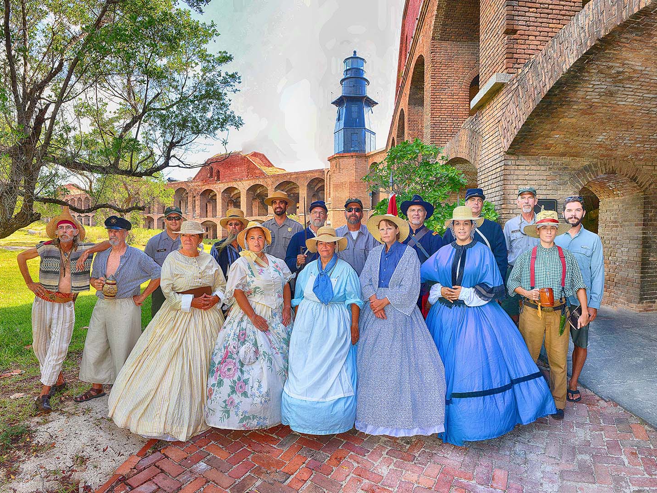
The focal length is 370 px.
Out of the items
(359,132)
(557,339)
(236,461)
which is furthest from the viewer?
(359,132)

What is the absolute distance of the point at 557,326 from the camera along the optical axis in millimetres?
3311

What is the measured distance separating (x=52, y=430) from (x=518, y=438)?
154 inches

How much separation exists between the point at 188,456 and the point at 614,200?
8.52 meters

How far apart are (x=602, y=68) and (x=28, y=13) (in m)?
7.51

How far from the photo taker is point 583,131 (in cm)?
551

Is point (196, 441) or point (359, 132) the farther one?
point (359, 132)

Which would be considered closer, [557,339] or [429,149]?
[557,339]

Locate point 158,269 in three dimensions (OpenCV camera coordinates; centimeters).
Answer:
(-174, 23, 384)

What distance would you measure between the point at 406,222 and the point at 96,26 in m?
5.25

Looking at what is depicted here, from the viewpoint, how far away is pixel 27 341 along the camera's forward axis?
18.9ft

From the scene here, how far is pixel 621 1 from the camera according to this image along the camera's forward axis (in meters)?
3.63

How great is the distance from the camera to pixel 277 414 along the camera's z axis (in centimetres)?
312

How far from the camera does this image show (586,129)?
5.48 meters

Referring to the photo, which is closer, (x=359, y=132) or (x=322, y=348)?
(x=322, y=348)

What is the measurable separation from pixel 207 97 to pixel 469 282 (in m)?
6.11

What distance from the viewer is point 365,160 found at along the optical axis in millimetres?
24773

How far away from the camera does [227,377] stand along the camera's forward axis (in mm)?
3059

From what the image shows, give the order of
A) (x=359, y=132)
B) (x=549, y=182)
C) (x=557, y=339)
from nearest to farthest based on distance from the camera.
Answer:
(x=557, y=339) < (x=549, y=182) < (x=359, y=132)

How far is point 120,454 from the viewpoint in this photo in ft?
9.55

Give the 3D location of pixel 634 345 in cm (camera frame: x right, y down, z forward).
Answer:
(415, 133, 502)

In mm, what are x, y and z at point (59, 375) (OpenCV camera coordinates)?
(-2767, 1319, 3868)

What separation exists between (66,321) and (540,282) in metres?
4.43
